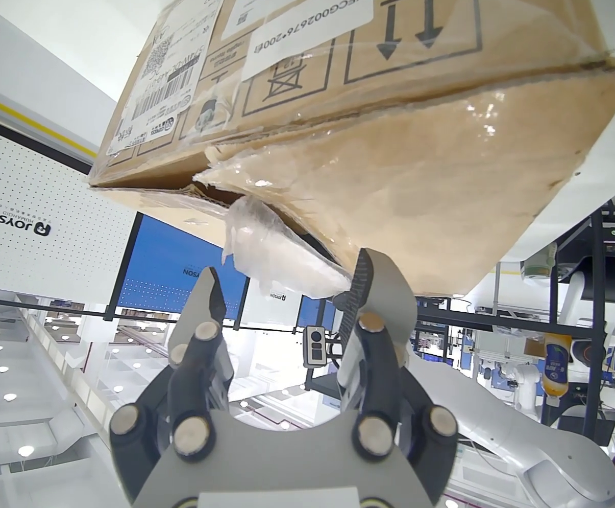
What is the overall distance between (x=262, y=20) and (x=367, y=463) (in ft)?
0.48

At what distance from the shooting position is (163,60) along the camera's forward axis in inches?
5.42

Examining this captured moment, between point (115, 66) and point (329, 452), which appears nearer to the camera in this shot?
point (329, 452)

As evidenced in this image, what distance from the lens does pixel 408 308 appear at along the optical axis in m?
0.09

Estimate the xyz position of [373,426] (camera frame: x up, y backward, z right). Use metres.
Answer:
(-0.040, -0.056, 0.015)

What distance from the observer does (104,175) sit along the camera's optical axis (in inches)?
5.36

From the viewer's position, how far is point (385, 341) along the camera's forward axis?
7.9 cm

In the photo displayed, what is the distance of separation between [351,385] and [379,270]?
44 mm

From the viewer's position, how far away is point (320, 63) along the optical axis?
0.07 m

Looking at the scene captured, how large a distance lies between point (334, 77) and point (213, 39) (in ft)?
0.28

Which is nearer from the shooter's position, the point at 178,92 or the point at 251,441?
the point at 251,441

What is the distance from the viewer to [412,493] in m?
0.05

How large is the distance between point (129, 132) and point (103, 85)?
231 millimetres

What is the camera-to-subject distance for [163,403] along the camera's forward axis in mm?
67

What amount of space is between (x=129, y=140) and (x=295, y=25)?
0.356 feet

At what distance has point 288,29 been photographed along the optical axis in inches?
3.29

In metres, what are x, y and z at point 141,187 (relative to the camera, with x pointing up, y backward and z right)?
(0.037, -0.135, -0.096)

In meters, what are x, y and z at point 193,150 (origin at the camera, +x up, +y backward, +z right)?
(0.037, -0.088, -0.042)

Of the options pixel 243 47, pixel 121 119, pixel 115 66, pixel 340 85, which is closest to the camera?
pixel 340 85

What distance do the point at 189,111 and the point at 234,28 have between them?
4.5 cm

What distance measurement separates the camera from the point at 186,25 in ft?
0.44

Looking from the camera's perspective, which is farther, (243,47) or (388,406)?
(243,47)

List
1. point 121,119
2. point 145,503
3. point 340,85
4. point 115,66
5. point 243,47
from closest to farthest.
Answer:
point 145,503, point 340,85, point 243,47, point 121,119, point 115,66
